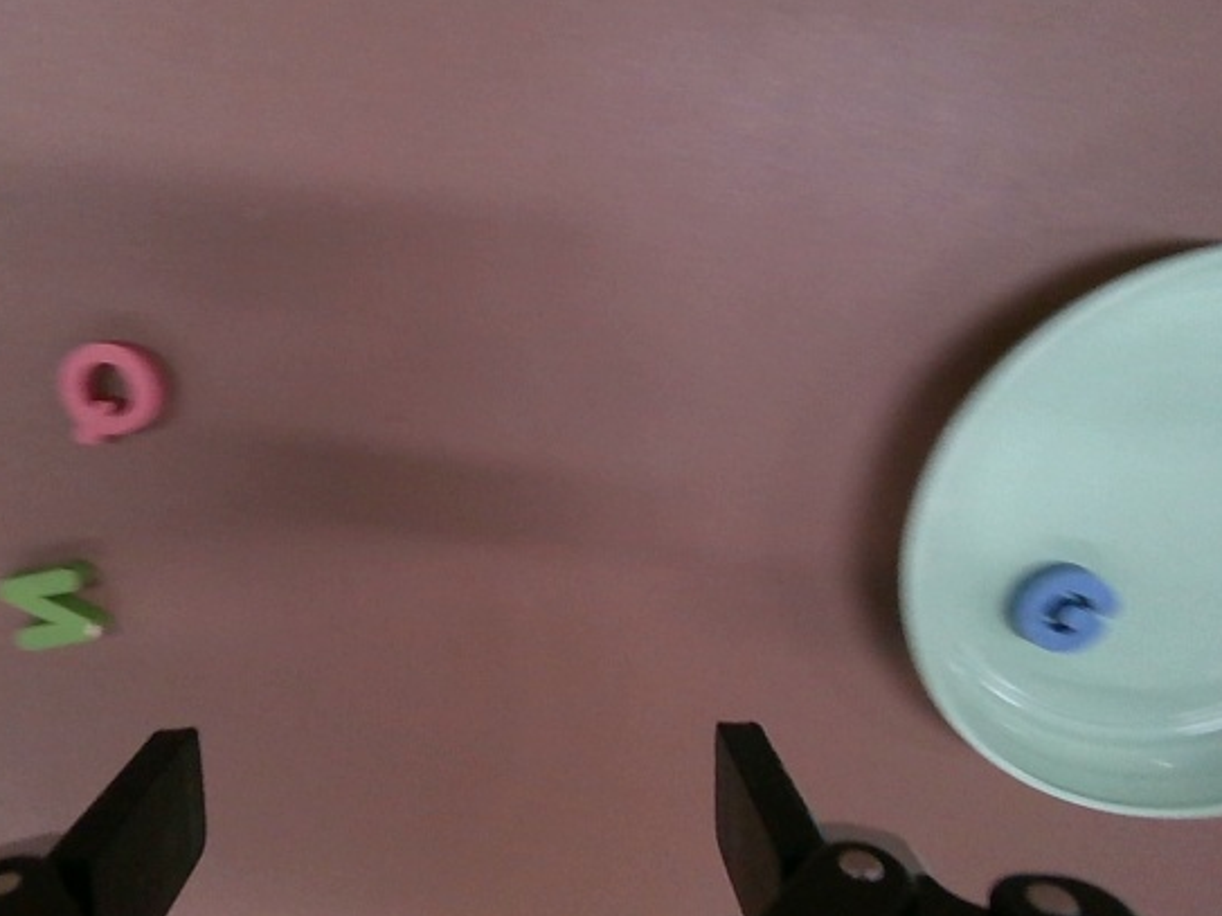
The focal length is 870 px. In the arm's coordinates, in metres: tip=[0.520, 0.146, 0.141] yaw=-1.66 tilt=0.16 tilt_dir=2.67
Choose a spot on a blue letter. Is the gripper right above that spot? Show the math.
Blue letter: at (1063, 604)
Where the gripper would land: (505, 485)
Offset right in the image ≈ 0.193 m
Offset up in the image ≈ -0.041 m
Image right, in the arm's axes = (cos(yaw), sin(yaw)) = (cos(-1.66), sin(-1.66)) = (-0.089, -0.996)
Image up, in the arm's axes = (-sin(yaw), cos(yaw)) = (0.996, -0.089)
Move = offset right × image right + offset up × image up = 0.193 × (-0.089, -0.996) + (-0.041) × (0.996, -0.089) = (-0.058, -0.189) m
Goal = tip + move = (0.520, 0.146) + (-0.058, -0.189) = (0.462, -0.043) m
Length of the move = √((-0.058)² + (-0.189)²) = 0.198 m
Lined up (within 0.02 m)? 0.198 ≥ 0.02, so no
